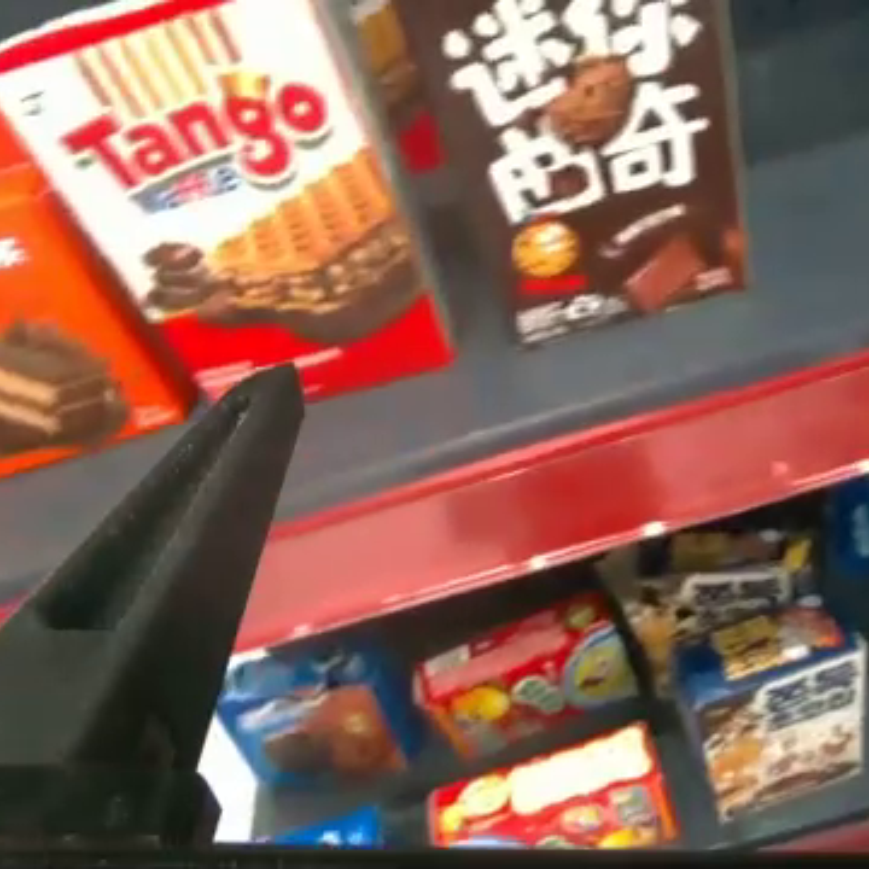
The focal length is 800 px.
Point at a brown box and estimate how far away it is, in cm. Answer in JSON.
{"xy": [580, 88], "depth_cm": 23.8}
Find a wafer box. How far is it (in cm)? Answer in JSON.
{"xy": [194, 112], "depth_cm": 23.2}
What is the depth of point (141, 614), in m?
0.08
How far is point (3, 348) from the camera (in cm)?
28.1
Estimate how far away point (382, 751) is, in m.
0.58
